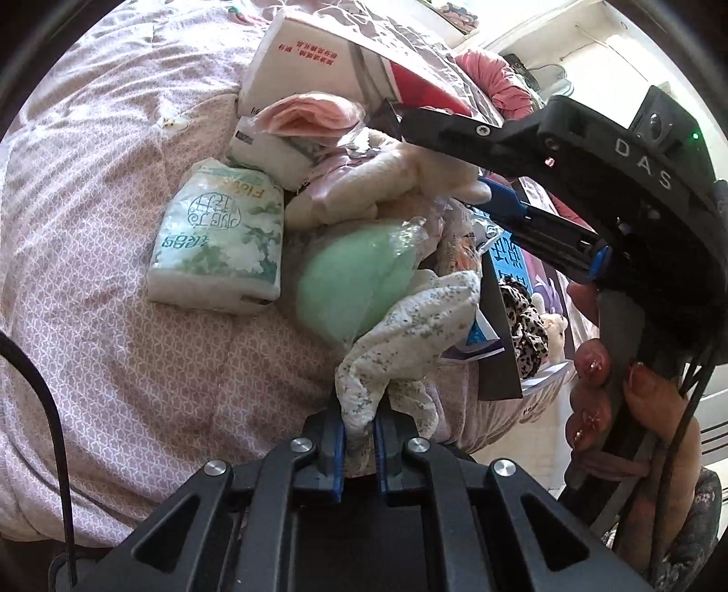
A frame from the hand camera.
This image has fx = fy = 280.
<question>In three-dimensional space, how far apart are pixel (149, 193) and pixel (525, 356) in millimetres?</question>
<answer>292 mm</answer>
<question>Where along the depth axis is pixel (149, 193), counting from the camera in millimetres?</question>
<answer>98 mm</answer>
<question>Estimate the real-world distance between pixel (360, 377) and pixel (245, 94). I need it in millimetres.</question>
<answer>191 mm</answer>
